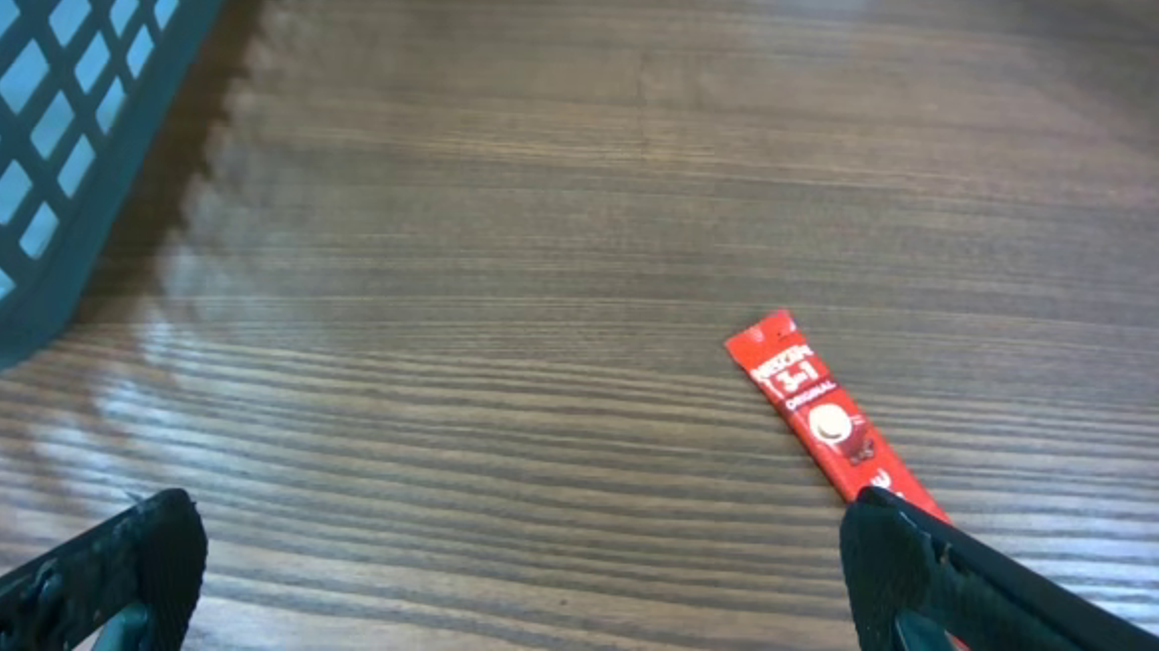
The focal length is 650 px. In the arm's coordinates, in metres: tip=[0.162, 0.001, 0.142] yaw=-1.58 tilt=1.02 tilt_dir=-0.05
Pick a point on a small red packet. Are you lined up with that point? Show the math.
Small red packet: at (844, 441)
Spot straight below the gripper: (493, 624)
Error right in the picture ≈ 0.141 m
Error up in the picture ≈ 0.068 m
Picture right, in the arm's axes = (cos(yaw), sin(yaw)) = (cos(-1.58), sin(-1.58)) = (-0.009, -1.000)
Picture up, in the arm's axes = (-sin(yaw), cos(yaw)) = (1.000, -0.009)
Move = error right × picture right + error up × picture up = 0.141 × (-0.009, -1.000) + 0.068 × (1.000, -0.009) = (0.067, -0.142) m
Goal = tip + move = (0.162, 0.001) + (0.067, -0.142) = (0.229, -0.141) m
Distance to move = √(0.067² + (-0.142)²) = 0.157 m
Lined up (within 0.02 m)? 0.157 ≥ 0.02, so no
